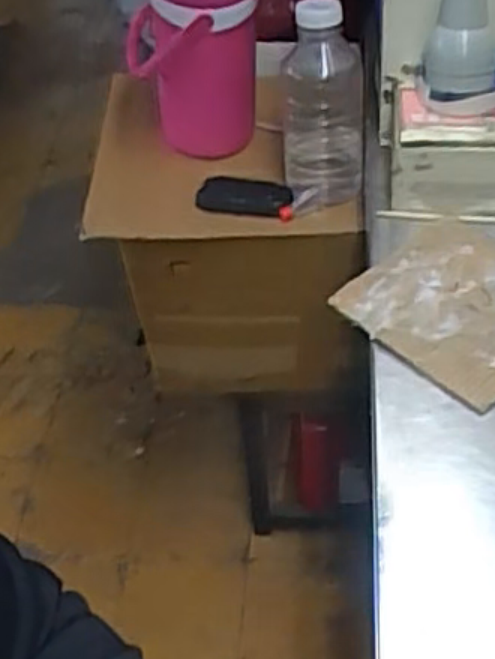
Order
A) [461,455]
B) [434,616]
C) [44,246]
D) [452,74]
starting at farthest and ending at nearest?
[44,246], [452,74], [461,455], [434,616]

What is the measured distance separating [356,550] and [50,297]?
0.933 m

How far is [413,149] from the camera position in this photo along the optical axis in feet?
2.799

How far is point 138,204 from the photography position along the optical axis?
42.38 inches

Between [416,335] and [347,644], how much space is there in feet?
2.634

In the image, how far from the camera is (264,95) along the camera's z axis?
1.174 m

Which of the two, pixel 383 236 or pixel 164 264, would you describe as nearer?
pixel 383 236

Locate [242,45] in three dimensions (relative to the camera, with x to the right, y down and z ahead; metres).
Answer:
(-0.005, -0.323, 1.039)

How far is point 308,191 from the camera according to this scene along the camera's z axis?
1.056 meters

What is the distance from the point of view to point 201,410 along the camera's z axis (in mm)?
1751

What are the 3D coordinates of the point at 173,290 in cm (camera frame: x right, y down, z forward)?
(-9.2, -4.9, 113.9)

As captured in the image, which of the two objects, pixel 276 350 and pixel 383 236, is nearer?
pixel 383 236

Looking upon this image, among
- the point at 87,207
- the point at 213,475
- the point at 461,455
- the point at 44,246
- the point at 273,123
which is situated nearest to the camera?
the point at 461,455

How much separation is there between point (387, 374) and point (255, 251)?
35.2cm

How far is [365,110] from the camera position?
3.325 ft

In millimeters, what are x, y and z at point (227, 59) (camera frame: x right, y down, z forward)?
(-22, -312, 1054)

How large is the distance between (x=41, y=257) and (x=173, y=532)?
2.535 feet

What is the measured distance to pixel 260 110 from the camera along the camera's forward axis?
1.185m

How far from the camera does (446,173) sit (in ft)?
2.833

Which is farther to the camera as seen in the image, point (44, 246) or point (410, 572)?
point (44, 246)

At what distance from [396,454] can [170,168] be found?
0.573m

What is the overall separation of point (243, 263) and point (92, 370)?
2.803 feet

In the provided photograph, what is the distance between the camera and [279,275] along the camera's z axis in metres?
1.084
